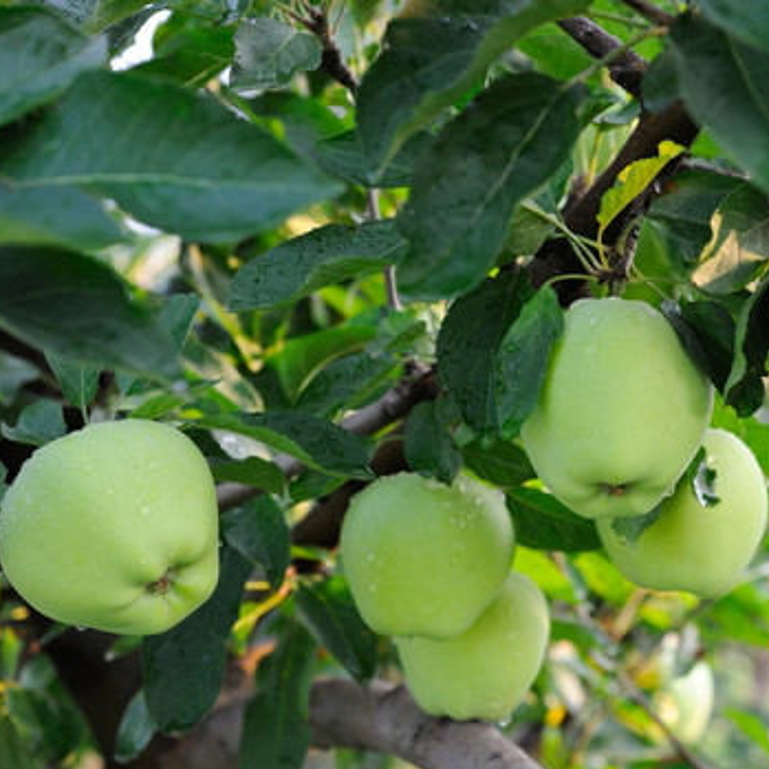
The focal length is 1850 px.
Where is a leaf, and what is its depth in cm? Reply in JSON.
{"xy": [166, 157], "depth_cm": 51.1}
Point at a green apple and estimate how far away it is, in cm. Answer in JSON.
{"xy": [113, 527], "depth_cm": 60.5}
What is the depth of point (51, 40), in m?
0.52
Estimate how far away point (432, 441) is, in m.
0.71
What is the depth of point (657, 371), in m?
0.61
